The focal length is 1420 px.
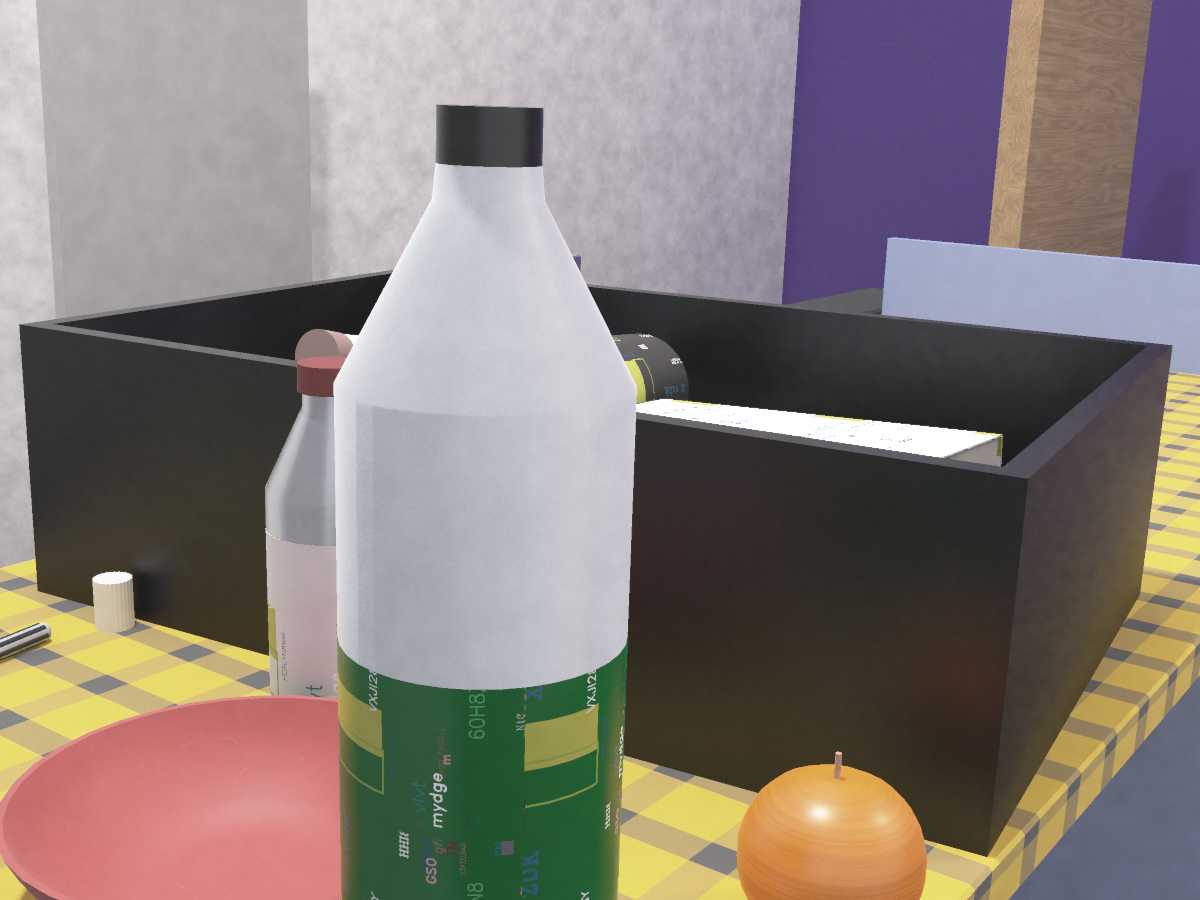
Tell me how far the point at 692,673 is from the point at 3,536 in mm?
2805

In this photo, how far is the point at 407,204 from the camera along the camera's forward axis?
3.714m

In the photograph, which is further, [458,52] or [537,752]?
[458,52]

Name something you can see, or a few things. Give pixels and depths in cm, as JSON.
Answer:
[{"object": "bottle", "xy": [483, 548], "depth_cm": 38.0}]

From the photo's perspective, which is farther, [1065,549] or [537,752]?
[1065,549]

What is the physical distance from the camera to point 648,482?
65.9 centimetres

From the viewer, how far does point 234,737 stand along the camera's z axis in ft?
2.075

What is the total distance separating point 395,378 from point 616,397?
6.1 cm

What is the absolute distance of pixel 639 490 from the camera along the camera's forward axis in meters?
0.663

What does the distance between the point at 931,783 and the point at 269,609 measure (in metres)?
0.310

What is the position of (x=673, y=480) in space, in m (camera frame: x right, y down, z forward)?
(0.034, 0.014, 0.653)

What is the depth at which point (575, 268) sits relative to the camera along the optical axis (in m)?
0.401

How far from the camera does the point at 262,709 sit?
638 mm

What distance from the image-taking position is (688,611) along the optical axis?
26.08 inches

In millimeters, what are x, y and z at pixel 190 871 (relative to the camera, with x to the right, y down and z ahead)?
(-166, 171, 575)

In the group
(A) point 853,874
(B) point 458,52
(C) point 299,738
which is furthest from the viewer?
(B) point 458,52

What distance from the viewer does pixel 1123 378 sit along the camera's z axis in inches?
31.21

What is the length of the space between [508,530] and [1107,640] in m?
0.577
